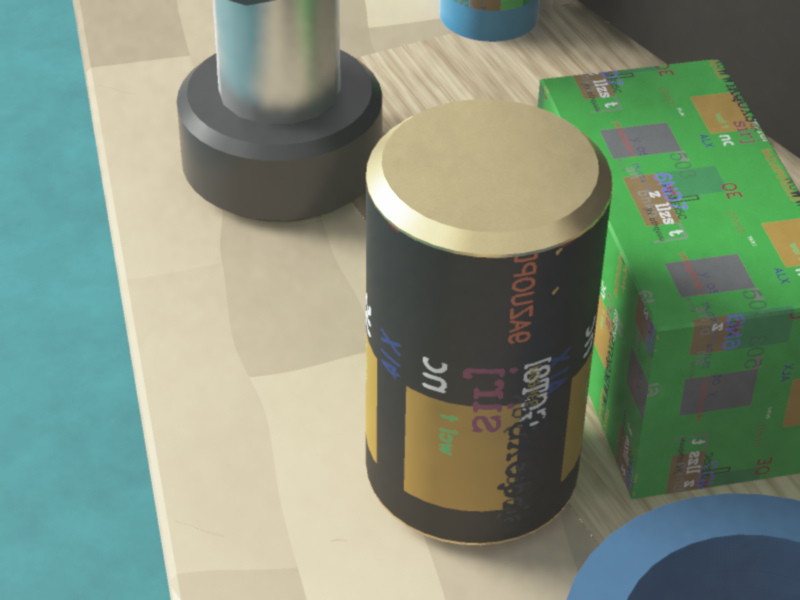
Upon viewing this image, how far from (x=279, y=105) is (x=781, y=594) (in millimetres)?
250

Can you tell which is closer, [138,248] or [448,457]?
[448,457]

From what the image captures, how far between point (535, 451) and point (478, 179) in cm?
8.6

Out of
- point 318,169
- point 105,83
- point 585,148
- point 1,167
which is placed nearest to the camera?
point 585,148

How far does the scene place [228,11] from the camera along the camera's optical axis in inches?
23.94

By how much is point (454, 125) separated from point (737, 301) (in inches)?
3.83

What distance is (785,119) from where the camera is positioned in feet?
2.17

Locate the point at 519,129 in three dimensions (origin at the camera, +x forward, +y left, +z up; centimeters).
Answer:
(48.7, -3.3, 4.7)

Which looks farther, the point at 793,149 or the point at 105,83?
the point at 105,83

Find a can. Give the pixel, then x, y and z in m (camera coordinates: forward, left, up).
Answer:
(481,316), at (0.468, -0.021, -0.004)

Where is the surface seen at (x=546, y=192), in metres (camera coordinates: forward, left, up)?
(0.466, -0.038, 0.028)

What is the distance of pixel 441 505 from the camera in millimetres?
521

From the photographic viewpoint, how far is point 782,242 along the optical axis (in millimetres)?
530

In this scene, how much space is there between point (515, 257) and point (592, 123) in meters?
0.13

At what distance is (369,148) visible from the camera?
64.4cm

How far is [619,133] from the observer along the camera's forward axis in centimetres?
56.8

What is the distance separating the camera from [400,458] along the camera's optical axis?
518 mm

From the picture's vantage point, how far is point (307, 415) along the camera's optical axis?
1.888 ft
